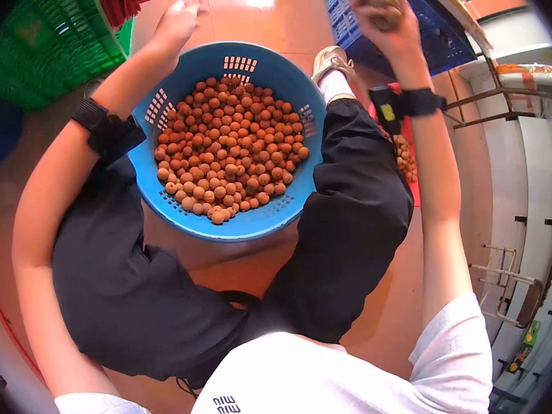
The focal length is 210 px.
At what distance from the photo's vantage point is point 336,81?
40.5 centimetres

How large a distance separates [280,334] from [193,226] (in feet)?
0.718

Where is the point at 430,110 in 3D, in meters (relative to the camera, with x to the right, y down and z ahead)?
(0.196, -0.120, 0.193)

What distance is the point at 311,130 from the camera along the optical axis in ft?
1.397

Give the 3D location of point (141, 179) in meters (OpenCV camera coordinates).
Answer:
(-0.216, -0.044, 0.291)

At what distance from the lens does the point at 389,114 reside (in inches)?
8.91

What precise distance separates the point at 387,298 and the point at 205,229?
0.652 m

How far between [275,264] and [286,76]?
40.9cm

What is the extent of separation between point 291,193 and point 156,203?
0.819 feet

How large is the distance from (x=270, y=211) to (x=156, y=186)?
216 millimetres

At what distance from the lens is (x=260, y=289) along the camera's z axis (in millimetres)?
458

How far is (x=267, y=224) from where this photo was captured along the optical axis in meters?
0.368

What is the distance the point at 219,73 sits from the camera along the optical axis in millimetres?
375

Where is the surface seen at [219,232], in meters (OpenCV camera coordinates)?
(-0.094, 0.042, 0.342)

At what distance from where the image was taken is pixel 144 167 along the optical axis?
305mm

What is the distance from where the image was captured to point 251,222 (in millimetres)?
378

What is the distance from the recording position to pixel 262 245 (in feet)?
1.527
